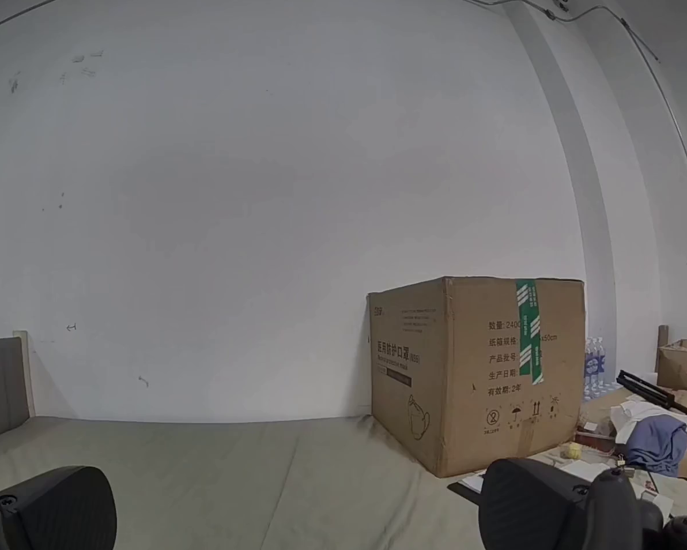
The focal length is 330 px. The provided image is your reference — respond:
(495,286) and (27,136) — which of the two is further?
(27,136)

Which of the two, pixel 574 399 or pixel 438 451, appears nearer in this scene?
pixel 438 451

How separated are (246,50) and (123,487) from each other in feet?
6.08

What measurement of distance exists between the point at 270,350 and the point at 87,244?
90.4 cm

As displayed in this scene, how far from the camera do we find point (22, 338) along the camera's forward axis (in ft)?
2.98

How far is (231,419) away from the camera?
113.6 cm

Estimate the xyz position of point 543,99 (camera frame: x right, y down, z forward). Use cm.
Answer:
(145.8, -126.5, 188.8)

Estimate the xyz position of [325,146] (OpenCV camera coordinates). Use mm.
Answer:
(-64, -571, 1391)

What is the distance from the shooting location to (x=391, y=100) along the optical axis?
1.52 metres

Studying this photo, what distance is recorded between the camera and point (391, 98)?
152.0 centimetres

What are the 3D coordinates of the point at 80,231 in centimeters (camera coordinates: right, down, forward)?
(-109.6, -22.0, 107.9)

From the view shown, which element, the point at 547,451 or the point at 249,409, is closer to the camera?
the point at 547,451

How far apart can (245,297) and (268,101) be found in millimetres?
901

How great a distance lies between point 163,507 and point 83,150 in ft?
4.91

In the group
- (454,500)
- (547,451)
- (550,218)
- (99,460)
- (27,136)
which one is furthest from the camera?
(550,218)

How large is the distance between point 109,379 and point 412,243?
140.5cm

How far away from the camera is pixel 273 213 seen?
129.1cm

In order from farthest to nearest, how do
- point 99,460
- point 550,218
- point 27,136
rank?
1. point 550,218
2. point 27,136
3. point 99,460

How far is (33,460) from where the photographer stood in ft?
1.71

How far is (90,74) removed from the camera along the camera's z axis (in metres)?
1.17

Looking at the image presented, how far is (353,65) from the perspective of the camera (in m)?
1.50

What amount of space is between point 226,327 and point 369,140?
103.7 centimetres

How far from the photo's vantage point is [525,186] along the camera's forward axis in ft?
5.51
